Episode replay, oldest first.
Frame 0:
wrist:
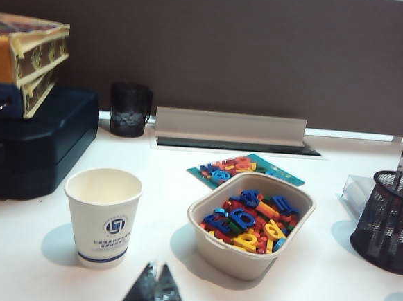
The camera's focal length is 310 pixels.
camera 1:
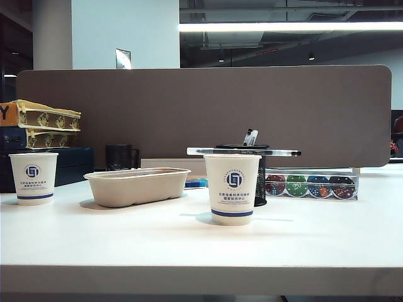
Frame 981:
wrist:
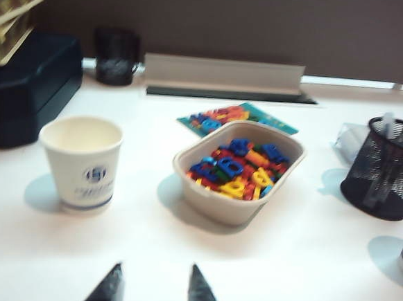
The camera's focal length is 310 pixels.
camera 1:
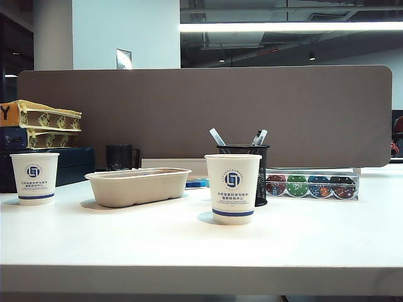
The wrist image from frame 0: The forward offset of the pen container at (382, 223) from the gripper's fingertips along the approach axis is 230 millimeters.
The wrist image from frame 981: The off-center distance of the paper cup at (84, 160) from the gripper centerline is 82 millimeters left.
